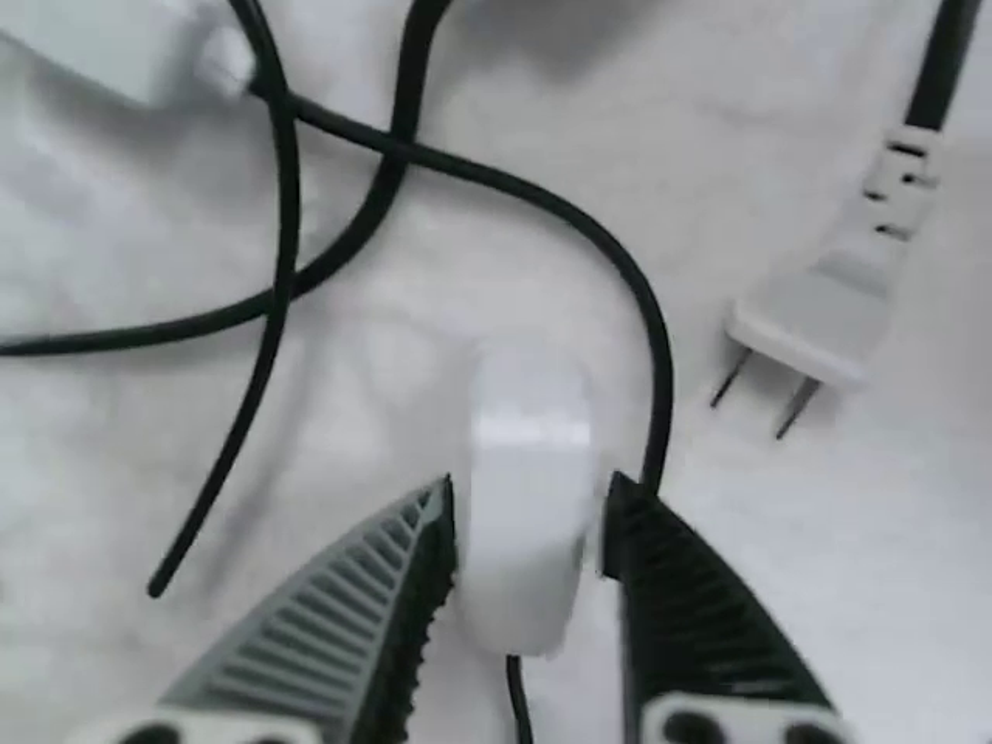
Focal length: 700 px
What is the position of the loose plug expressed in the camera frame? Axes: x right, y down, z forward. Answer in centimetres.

(5.1, -0.9, 11.3)

